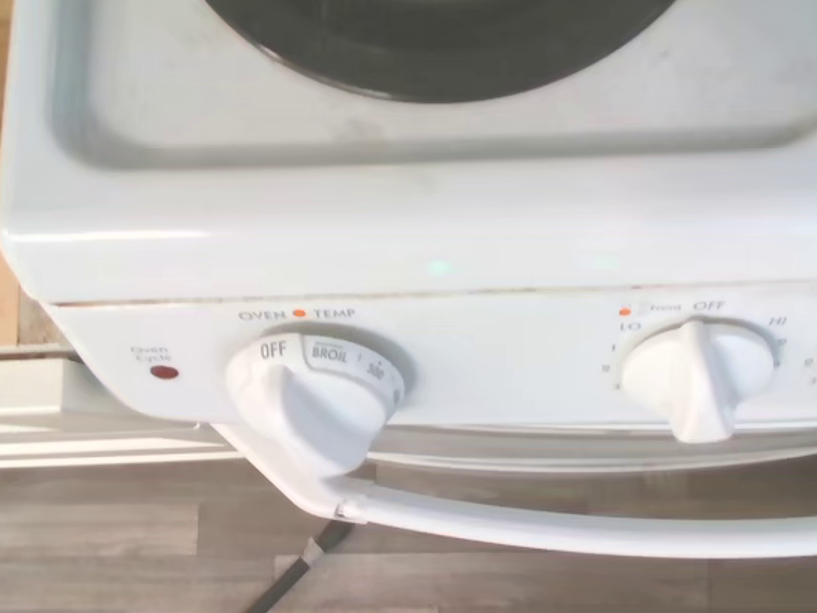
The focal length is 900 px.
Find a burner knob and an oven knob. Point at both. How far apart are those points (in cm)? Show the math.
Burner knob: at (702, 378), depth ≈ 28.7 cm
Oven knob: at (314, 391), depth ≈ 30.0 cm
Difference in the image plane ≈ 12.6 cm
Depth difference = 30.0 − 28.7 = 1.3 cm
Straight-line distance = √(difference in the image plane² + depth difference²) = √(12.6² + 1.3²) = 12.7 cm
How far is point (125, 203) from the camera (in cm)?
26.0
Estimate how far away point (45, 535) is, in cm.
130.7
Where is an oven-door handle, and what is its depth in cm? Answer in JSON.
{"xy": [571, 523], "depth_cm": 39.1}
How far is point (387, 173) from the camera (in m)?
0.26
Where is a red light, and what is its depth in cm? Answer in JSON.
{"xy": [161, 369], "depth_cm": 32.0}
